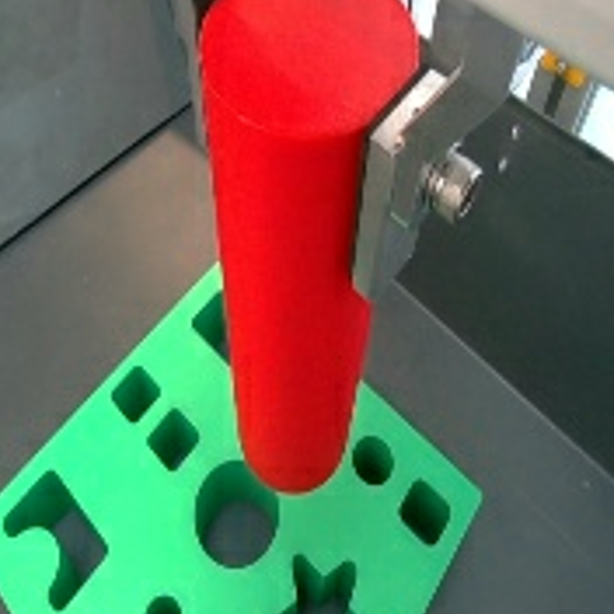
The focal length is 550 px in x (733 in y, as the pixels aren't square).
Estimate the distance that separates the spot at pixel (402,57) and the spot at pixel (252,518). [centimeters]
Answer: Roughly 30.5 cm
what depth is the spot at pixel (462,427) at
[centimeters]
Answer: Roughly 42.8 cm
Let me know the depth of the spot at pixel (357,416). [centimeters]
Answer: Roughly 37.1 cm
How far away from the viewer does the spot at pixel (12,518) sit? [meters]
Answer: Roughly 0.327 m
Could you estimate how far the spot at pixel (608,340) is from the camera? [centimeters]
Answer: Roughly 38.0 cm
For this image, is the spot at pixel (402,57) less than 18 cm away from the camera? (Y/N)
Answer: Y
